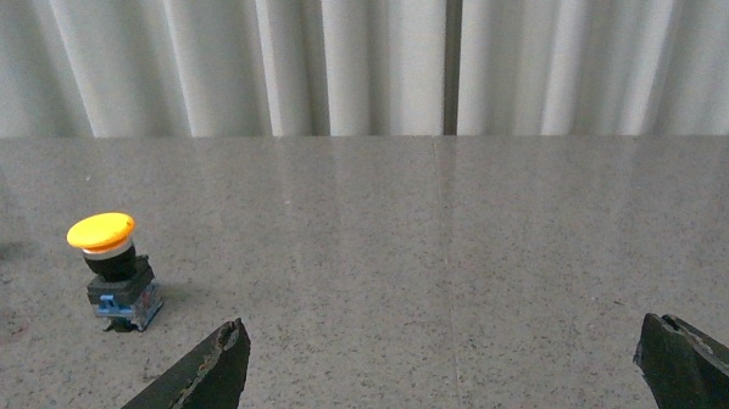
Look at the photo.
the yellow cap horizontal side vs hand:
left
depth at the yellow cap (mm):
300
